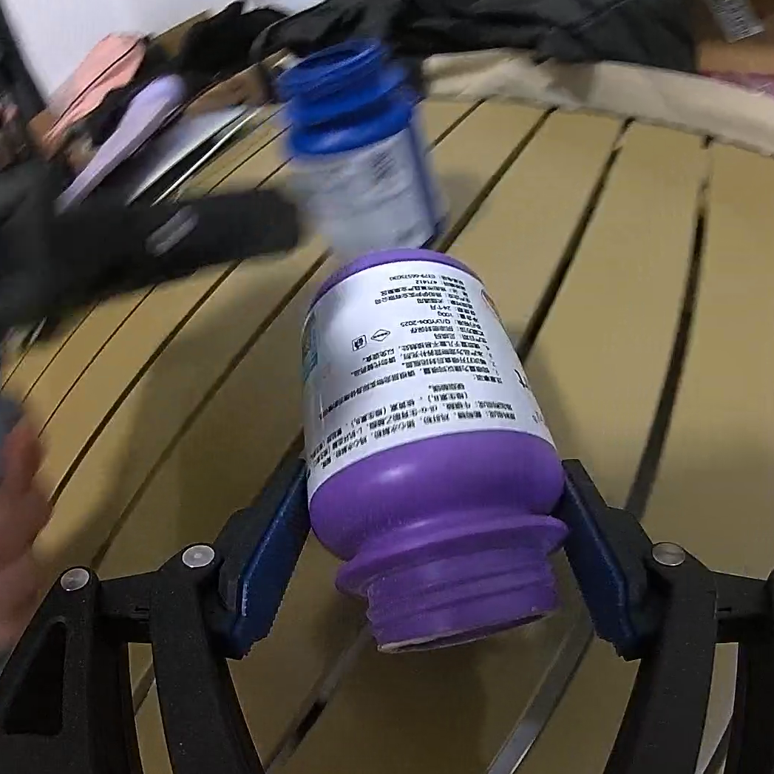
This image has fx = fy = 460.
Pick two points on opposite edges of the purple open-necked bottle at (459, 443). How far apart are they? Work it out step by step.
Actual size ≈ 5.5 cm
Edges: (305, 460), (550, 434)
Apparent size = √((550 - 305)² + (460 - 434)²) = 246 px
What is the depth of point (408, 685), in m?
0.107
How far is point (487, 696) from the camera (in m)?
0.101
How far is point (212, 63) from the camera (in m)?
0.597
